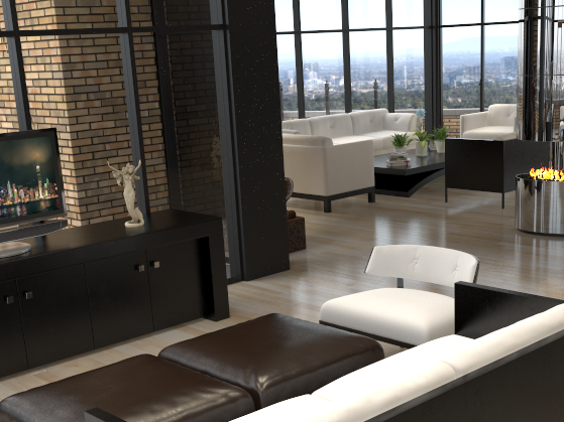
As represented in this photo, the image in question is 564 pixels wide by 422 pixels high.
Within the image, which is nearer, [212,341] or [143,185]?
[212,341]

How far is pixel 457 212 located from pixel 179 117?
407cm

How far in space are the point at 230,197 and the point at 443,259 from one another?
2543 mm

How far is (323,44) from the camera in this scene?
13.3 m

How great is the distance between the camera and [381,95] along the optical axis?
46.9 ft

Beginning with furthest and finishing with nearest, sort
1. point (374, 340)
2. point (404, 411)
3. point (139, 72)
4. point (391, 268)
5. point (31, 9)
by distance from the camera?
point (139, 72), point (31, 9), point (391, 268), point (374, 340), point (404, 411)

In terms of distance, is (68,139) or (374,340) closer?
(374,340)

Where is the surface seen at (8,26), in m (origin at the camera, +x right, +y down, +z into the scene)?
(-1.76, -1.18, 5.95)

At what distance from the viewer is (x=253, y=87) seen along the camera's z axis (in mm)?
7236

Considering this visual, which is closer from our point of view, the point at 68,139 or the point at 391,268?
the point at 391,268

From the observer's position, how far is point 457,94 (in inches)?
590

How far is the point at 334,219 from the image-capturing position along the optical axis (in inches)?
387

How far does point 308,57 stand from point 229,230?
6.34 metres

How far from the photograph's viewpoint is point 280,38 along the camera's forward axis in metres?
12.8

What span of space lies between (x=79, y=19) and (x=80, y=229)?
1435 mm

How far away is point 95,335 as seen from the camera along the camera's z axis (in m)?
5.75

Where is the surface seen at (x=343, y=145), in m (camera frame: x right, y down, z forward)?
(0.70, -0.74, 10.28)

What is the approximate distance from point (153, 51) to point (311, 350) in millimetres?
3287

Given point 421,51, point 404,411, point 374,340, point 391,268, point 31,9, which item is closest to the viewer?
point 404,411

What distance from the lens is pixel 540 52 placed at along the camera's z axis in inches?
321

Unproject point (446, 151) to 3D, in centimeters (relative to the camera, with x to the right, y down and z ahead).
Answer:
(190, -68, 1034)

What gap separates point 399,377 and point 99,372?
168 centimetres

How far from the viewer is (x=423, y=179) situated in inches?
436
